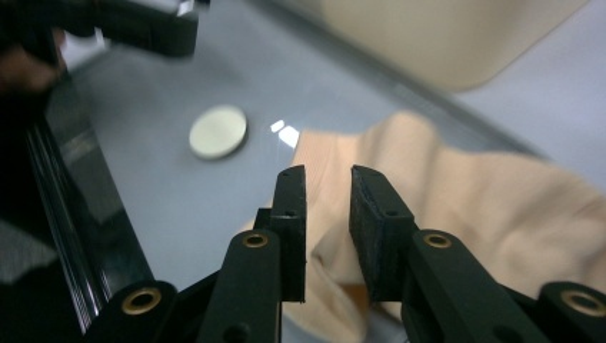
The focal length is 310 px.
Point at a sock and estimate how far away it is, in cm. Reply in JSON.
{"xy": [459, 193], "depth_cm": 10.9}
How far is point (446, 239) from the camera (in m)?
0.06
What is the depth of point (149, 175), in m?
0.18
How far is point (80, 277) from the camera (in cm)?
14.8
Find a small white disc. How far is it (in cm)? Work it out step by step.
Position in the image: (217, 132)
Opposite edges: (190, 146), (246, 118)
Size in pixels = √((246 - 190)² + (146 - 118)²) = 63 px
Actual size ≈ 3.6 cm
Distance from the camera = focal length × actual size / size in pixels = 310 × 3.6 / 63 = 17.7 cm
